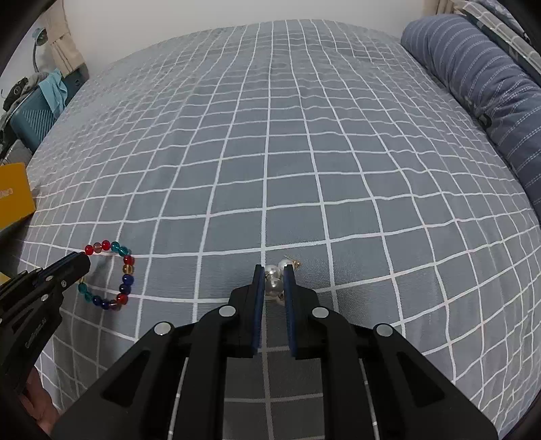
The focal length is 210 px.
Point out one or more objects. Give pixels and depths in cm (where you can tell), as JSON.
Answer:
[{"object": "bedspread", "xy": [304, 152], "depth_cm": 21.6}, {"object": "bracelet", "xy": [127, 281]}]

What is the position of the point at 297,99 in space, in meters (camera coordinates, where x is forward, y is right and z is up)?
(0.288, 0.034, 0.191)

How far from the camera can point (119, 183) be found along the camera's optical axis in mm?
203

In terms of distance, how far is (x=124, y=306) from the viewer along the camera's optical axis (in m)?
0.13

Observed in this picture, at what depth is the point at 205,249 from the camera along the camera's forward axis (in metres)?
0.16

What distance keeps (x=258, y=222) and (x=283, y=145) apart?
4.14 inches

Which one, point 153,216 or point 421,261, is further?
point 153,216

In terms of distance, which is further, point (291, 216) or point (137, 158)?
point (137, 158)

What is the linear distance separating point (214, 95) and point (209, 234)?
271 millimetres

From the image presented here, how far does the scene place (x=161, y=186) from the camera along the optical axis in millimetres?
196

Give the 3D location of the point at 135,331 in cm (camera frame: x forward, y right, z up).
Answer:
(11.7, -10.9, -8.6)

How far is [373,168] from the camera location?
0.657 feet

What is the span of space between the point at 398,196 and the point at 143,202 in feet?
0.85

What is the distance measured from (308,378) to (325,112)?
1.013 feet

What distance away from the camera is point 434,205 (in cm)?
17.0

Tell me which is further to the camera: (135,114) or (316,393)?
(135,114)

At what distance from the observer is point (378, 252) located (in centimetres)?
14.7

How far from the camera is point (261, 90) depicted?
30.6 centimetres
